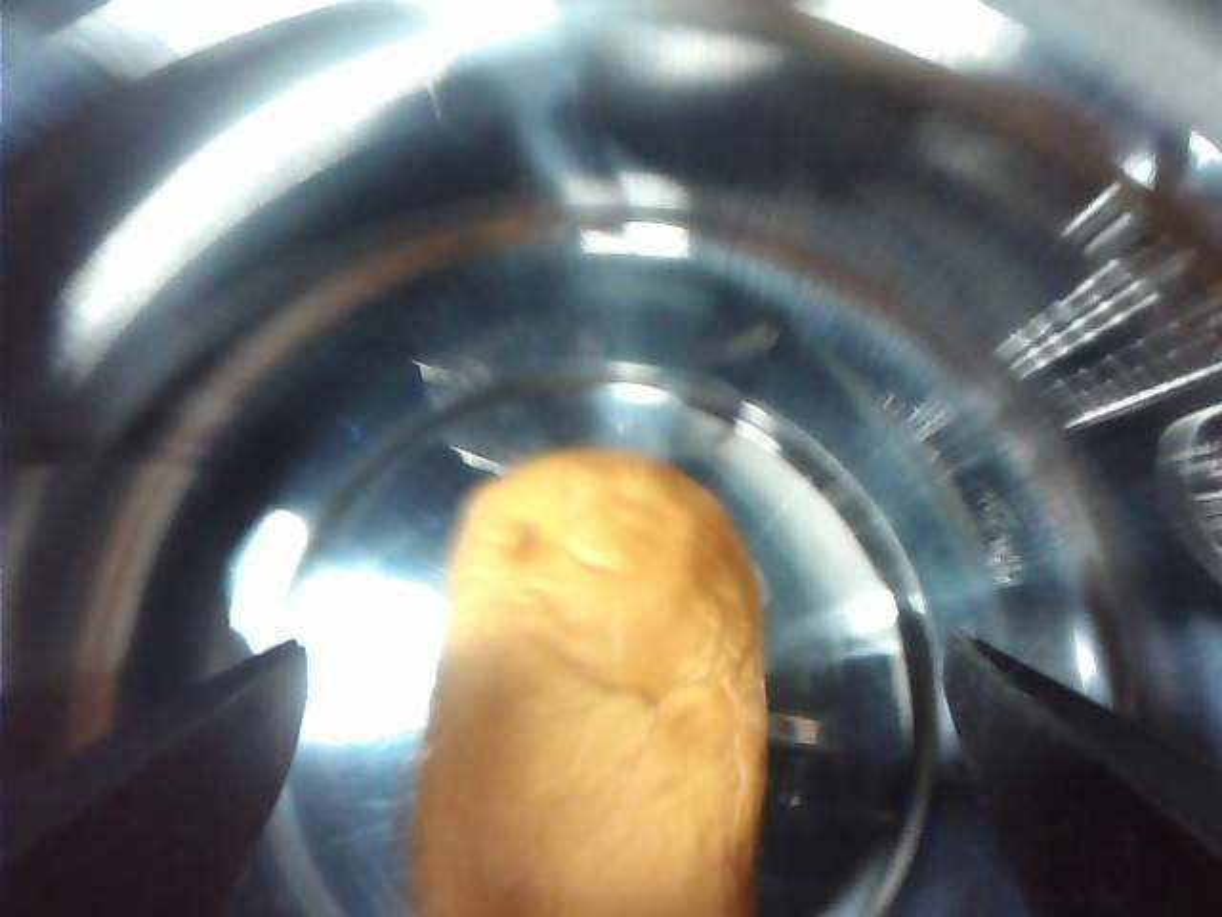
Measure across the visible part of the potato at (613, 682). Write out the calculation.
Actual size ≈ 4.3 cm
Endpoints: (438, 682), (764, 682)
Apparent size = 764 − 438 = 326 px
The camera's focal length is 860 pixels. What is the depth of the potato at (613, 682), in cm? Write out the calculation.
Depth = focal length × actual size / apparent size = 860 × 4.3 / 326 = 11.3 cm
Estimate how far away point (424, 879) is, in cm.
11.1
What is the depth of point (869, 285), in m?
0.143
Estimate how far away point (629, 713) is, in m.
0.105
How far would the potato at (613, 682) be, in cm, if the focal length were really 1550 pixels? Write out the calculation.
Depth = focal length × actual size / apparent size = 1550 × 4.3 / 326 = 20.4 cm
